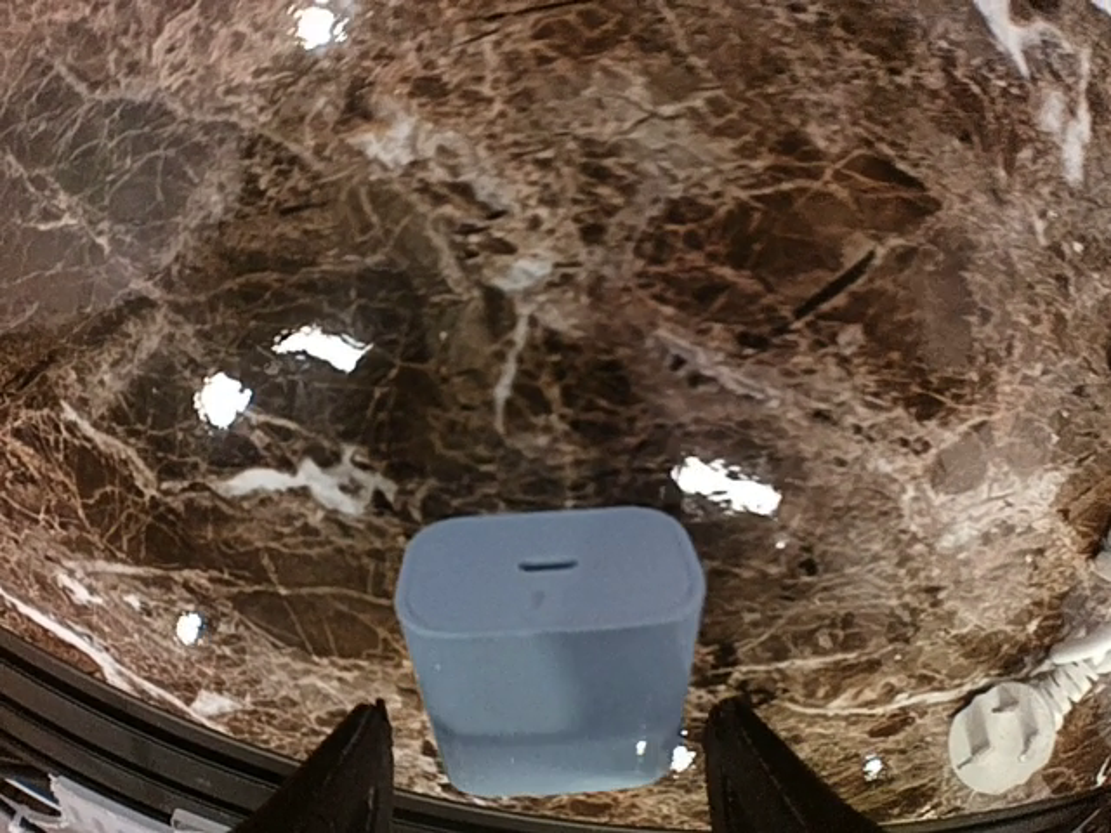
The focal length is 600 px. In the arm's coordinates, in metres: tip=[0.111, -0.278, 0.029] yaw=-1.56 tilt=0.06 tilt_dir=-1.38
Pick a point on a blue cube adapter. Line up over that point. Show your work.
Blue cube adapter: pixel (549, 623)
Spot straight below the gripper: (555, 734)
Offset right in the image ~ -0.002 m
Offset up in the image ~ 0.034 m
Image right, in the arm's axes = (cos(yaw), sin(yaw)) = (cos(-1.56), sin(-1.56)) = (0.011, -1.000)
Image up, in the arm's axes = (-sin(yaw), cos(yaw)) = (1.000, 0.011)
Move = offset right * image right + offset up * image up = -0.002 * (0.011, -1.000) + 0.034 * (1.000, 0.011) = (0.034, 0.002) m
New position = tip + move = (0.111, -0.278) + (0.034, 0.002) = (0.145, -0.276) m
Length of the move = sqrt(0.034**2 + 0.002**2) = 0.034 m
Lined up before moving (within 0.02 m)? 0.034 >= 0.02, so no
